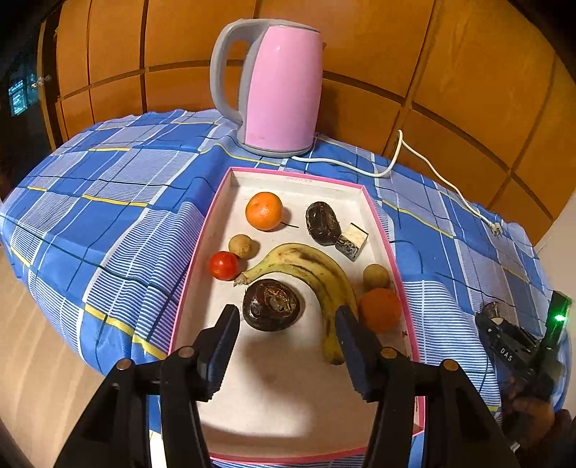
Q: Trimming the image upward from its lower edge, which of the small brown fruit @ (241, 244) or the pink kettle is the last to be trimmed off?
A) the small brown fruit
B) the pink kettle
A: B) the pink kettle
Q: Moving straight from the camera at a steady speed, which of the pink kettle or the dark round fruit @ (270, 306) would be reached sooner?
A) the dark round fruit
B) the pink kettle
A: A) the dark round fruit
